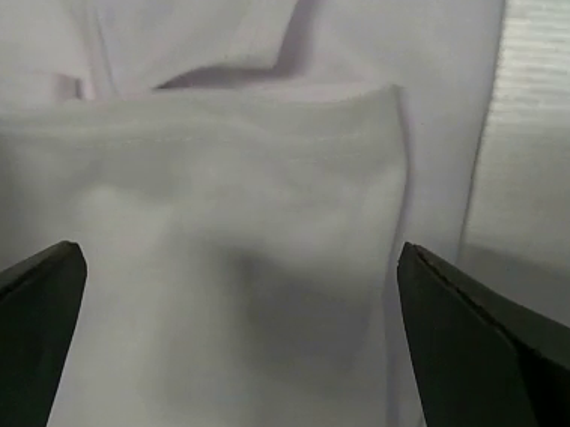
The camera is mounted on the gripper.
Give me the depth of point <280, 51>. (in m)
Roughly 0.201 meters
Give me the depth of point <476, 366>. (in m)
Roughly 0.100 meters
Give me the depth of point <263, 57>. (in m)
Roughly 0.204 meters
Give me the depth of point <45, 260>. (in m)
Roughly 0.127 meters
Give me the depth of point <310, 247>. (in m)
Roughly 0.207 meters
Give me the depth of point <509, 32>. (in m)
Roughly 0.171 meters
